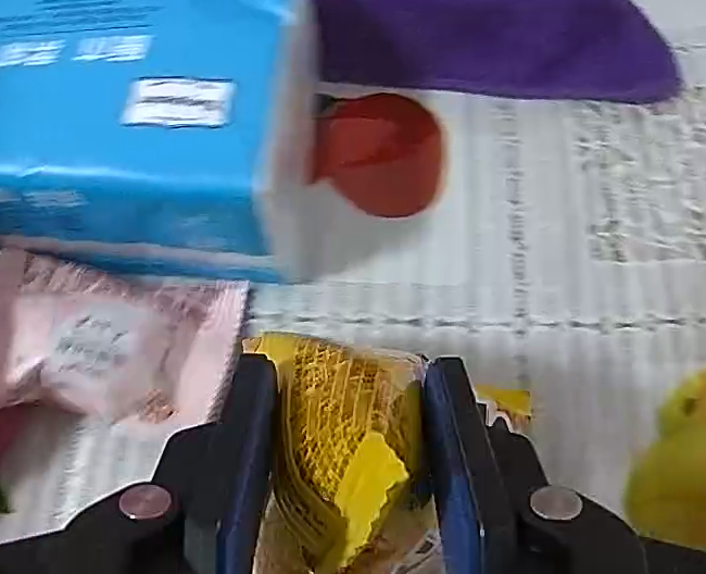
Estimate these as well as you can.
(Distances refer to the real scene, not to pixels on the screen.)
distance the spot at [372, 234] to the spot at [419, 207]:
2 centimeters
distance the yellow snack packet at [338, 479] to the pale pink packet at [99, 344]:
10 centimeters
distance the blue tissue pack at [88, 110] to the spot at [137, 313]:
6 centimeters
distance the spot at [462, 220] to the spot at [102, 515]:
16 centimeters
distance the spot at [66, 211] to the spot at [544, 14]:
17 centimeters
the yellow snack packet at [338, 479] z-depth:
10 centimeters
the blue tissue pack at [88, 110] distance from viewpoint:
16 centimeters
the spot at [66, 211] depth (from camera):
17 centimeters
